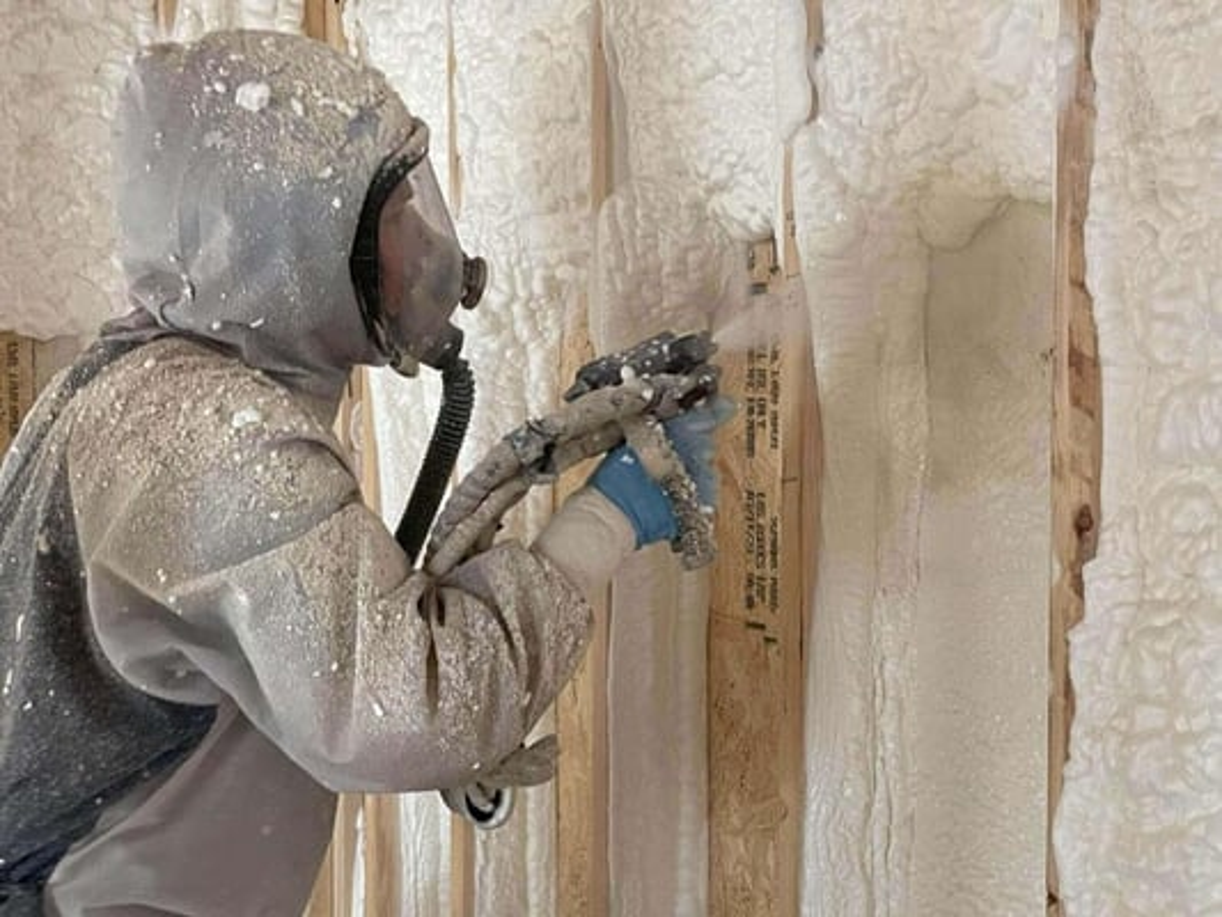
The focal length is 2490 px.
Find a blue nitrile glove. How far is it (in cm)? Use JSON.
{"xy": [647, 491], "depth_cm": 239.3}
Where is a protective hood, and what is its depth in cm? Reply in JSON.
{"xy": [251, 198], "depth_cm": 223.9}
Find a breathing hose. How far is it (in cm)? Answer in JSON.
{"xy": [439, 457], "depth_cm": 251.9}
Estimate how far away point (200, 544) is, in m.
2.175
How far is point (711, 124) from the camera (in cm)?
270.8
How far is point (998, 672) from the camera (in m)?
2.573
